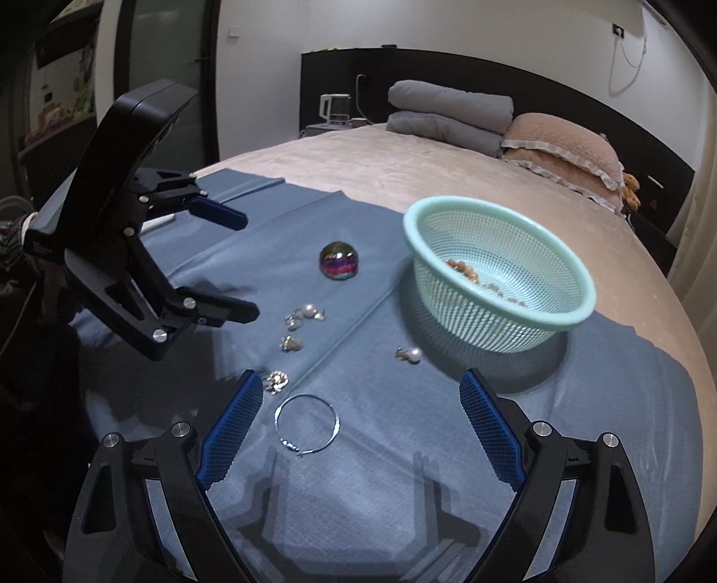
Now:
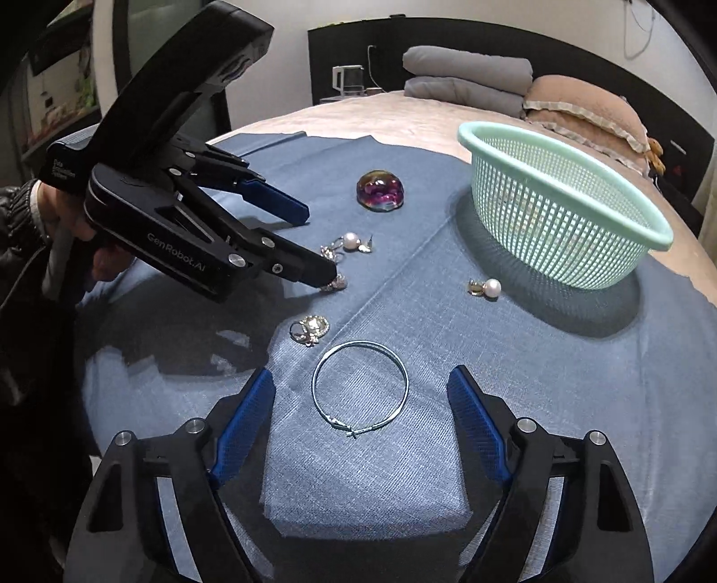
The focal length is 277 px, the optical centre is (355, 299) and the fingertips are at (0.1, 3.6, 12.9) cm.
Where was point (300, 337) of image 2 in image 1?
[267, 387]
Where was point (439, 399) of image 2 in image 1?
[360, 437]
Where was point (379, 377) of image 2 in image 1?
[319, 418]
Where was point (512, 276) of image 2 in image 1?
[437, 341]
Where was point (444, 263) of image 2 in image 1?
[381, 331]
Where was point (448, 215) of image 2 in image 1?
[393, 283]
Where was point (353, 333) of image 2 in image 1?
[304, 386]
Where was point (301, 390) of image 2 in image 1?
[267, 424]
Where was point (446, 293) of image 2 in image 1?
[377, 357]
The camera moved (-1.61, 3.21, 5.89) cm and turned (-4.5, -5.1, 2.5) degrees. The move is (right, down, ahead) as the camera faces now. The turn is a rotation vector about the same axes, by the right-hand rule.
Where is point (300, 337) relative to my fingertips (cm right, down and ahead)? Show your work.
Same point in image 1: (267, 387)
Lens distortion: too large to triangulate
Depth ≈ 13.7 cm
Right of the camera = (x - centre x) * depth / focal length = (300 - 355) * 13.7 / 277 = -2.7 cm
Down from the camera = (y - centre y) * depth / focal length = (337 - 299) * 13.7 / 277 = 1.9 cm
Offset = (right, down, depth) - fingertips = (-2.7, 1.9, 13.7) - (0.1, 3.6, 12.9) = (-2.8, -1.7, 0.8) cm
If I closed now, would that point be between the fingertips? maybe
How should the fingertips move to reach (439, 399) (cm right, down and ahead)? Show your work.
Same point in image 1: (360, 437)
Lens distortion: too large to triangulate
Depth ≈ 11.4 cm
Right of the camera ≈ 3.8 cm
Down from the camera ≈ 4.5 cm
Offset = (right, down, depth) - fingertips = (3.8, 4.5, 11.4) - (0.1, 3.6, 12.9) = (3.7, 0.9, -1.5) cm
If I closed now, would that point be between the fingertips? maybe
